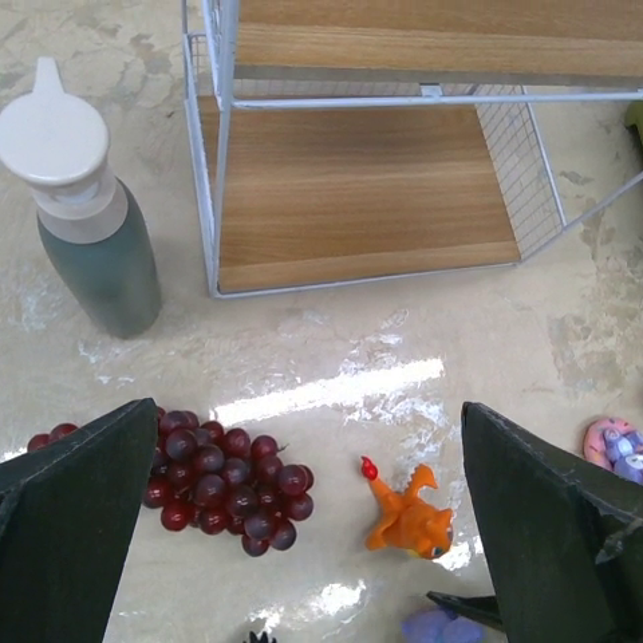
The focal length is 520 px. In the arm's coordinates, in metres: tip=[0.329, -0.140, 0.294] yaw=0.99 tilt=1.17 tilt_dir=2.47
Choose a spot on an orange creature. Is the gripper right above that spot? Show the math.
Orange creature: pixel (411, 525)
Going straight down, the gripper lands at: (248, 461)
Gap right in the picture ≈ 0.121 m
Gap up in the picture ≈ -0.044 m
Picture right, in the arm's axes = (cos(yaw), sin(yaw)) = (cos(0.99), sin(0.99)) = (0.549, 0.836)
Picture up, in the arm's axes = (-sin(yaw), cos(yaw)) = (-0.836, 0.549)
Move = gap right × picture right + gap up × picture up = 0.121 × (0.549, 0.836) + (-0.044) × (-0.836, 0.549) = (0.103, 0.077) m
Target = tip + move = (0.329, -0.140) + (0.103, 0.077) = (0.432, -0.063) m
Length of the move = √(0.103² + 0.077²) = 0.129 m
Lined up (within 0.02 m)? 0.129 ≥ 0.02, so no
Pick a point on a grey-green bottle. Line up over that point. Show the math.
Grey-green bottle: pixel (51, 137)
Going straight down, the gripper lands at: (248, 461)
Gap right in the picture ≈ -0.106 m
Gap up in the picture ≈ 0.128 m
Picture right, in the arm's axes = (cos(yaw), sin(yaw)) = (cos(0.99), sin(0.99)) = (0.549, 0.836)
Picture up, in the arm's axes = (-sin(yaw), cos(yaw)) = (-0.836, 0.549)
Move = gap right × picture right + gap up × picture up = -0.106 × (0.549, 0.836) + 0.128 × (-0.836, 0.549) = (-0.165, -0.018) m
Target = tip + move = (0.329, -0.140) + (-0.165, -0.018) = (0.164, -0.158) m
Length of the move = √((-0.165)² + (-0.018)²) = 0.166 m
Already lined up (within 0.02 m)? 0.166 ≥ 0.02, so no
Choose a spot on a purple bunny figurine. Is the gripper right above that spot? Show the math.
Purple bunny figurine: pixel (436, 619)
Going straight down, the gripper lands at: (248, 461)
Gap right in the picture ≈ 0.135 m
Gap up in the picture ≈ -0.106 m
Picture right, in the arm's axes = (cos(yaw), sin(yaw)) = (cos(0.99), sin(0.99)) = (0.549, 0.836)
Picture up, in the arm's axes = (-sin(yaw), cos(yaw)) = (-0.836, 0.549)
Move = gap right × picture right + gap up × picture up = 0.135 × (0.549, 0.836) + (-0.106) × (-0.836, 0.549) = (0.163, 0.055) m
Target = tip + move = (0.329, -0.140) + (0.163, 0.055) = (0.492, -0.085) m
Length of the move = √(0.163² + 0.055²) = 0.172 m
Lined up (within 0.02 m)? 0.172 ≥ 0.02, so no
